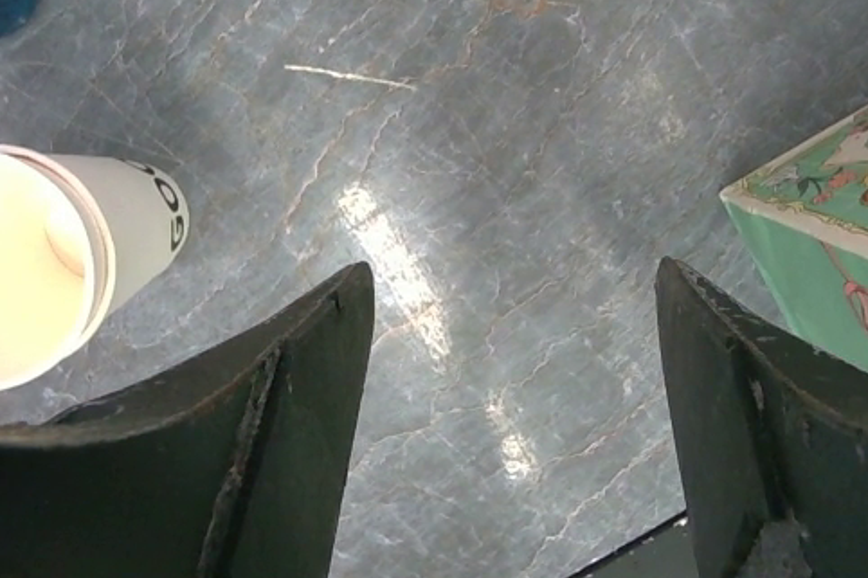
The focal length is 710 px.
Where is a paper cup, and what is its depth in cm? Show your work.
Pixel: (17, 292)
Edges: (17, 159), (17, 384)
Apparent span = 384 − 159 = 225 px
Actual span ≈ 8.2 cm
Depth = focal length × actual span / apparent span = 710 × 8.2 / 225 = 25.9 cm
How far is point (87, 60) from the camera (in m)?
0.363
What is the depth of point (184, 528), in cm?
6.7
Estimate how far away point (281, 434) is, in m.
0.092
